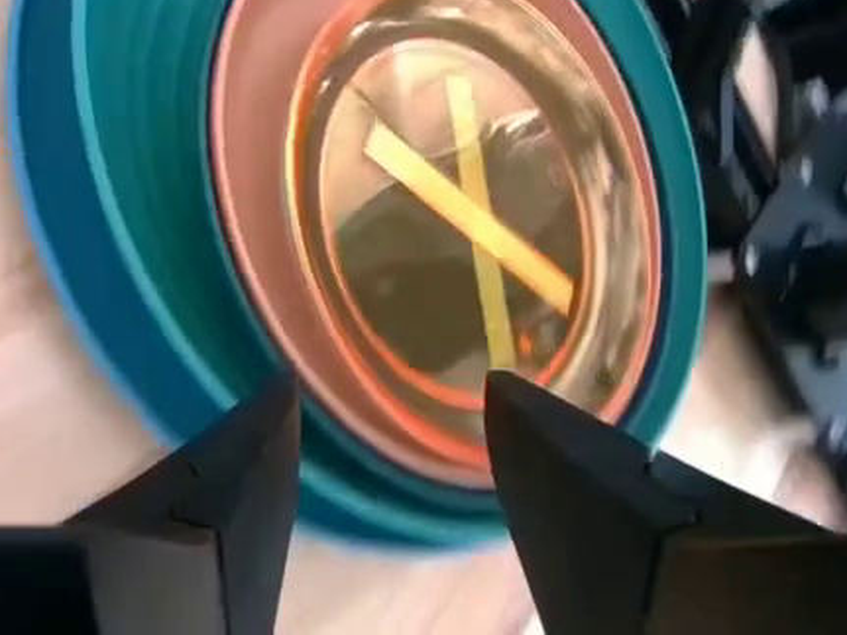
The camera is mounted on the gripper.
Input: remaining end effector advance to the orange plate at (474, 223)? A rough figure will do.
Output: around 0.10 meters
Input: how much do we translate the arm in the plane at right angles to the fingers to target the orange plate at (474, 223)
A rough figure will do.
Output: 0.03 meters to the right, then 0.00 meters up
